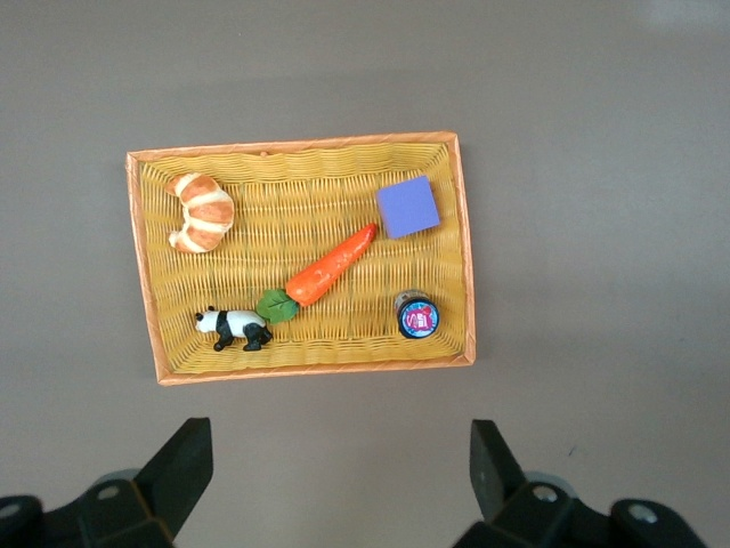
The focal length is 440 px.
If I wanted my jaws lined up with the purple block, how far would I slide sideways in centimetres?
=> right: 5.5
Does the golden-brown croissant appear on the left or right relative to the tool tip?
=> left
Looking down the gripper's axis, how far ahead of the tips is the golden-brown croissant in centimetres? Number only.
=> 37.7
As viewed from the wrist camera, by how much is the purple block above or below the gripper's line in centimetres?
=> up: 11.7
how far do I still have to push forward to be even with the purple block
(Unit: centimetres) Number only.
=> 37.1
